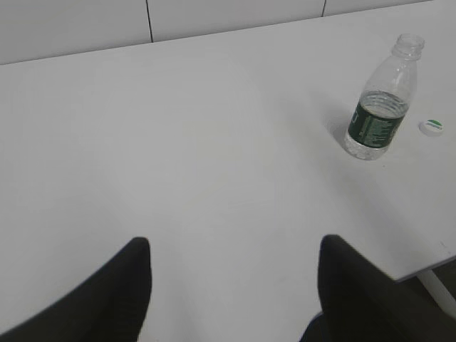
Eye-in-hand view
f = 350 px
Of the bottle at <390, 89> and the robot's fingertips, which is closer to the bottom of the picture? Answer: the robot's fingertips
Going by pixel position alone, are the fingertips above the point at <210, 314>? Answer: yes
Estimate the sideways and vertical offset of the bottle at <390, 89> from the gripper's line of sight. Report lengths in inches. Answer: 7.5 to the right, then 0.1 up
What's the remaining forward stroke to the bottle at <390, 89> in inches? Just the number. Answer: 12.9
